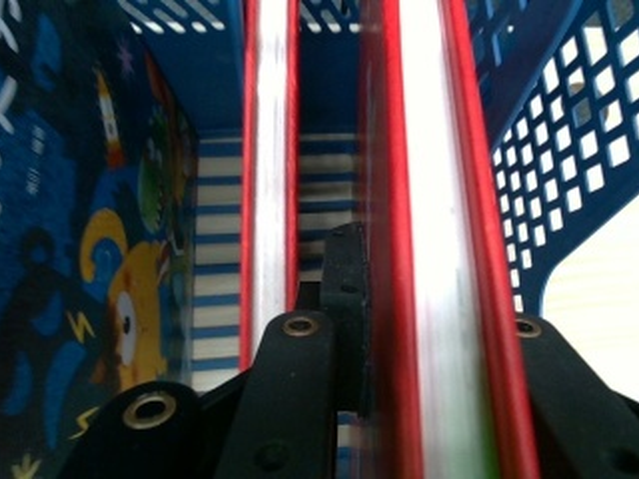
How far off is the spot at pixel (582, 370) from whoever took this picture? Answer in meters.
0.062
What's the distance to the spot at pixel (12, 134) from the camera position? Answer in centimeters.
13.3
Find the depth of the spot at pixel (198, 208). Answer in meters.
0.351
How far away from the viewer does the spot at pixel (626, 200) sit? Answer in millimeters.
188
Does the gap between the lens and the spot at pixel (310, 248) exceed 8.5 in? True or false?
true
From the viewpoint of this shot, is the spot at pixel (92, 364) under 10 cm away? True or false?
false
